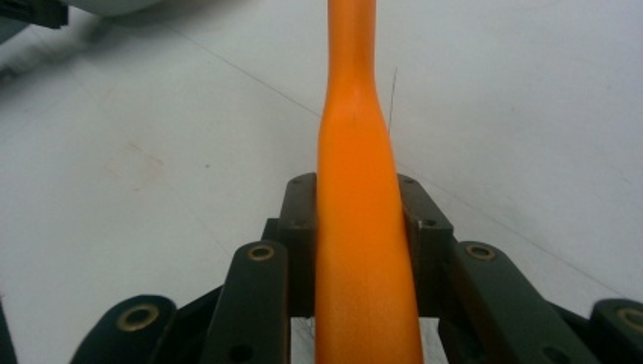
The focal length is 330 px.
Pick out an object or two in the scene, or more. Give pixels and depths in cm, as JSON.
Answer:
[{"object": "handle", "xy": [361, 251], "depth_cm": 7.7}]

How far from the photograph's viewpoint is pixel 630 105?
156 millimetres

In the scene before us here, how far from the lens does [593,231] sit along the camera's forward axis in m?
0.133

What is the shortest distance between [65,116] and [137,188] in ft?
0.411

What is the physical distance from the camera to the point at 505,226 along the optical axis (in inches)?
5.62

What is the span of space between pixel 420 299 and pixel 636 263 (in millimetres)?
105

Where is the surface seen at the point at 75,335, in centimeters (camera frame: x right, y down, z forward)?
(-12.3, 7.7, 16.4)

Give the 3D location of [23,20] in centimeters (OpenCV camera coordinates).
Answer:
(-23.8, -12.9, 26.3)

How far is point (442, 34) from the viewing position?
0.212 m

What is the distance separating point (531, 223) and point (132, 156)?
0.769 ft

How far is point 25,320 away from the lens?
0.175 m

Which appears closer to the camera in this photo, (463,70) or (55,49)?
(463,70)

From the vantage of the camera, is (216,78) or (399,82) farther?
(216,78)

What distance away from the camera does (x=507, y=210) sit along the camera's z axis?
146 millimetres

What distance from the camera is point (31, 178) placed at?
23.5 cm

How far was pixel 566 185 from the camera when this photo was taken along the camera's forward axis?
145 mm

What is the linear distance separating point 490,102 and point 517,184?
0.168 feet

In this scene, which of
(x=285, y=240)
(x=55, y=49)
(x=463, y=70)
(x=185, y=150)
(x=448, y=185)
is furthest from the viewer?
(x=55, y=49)
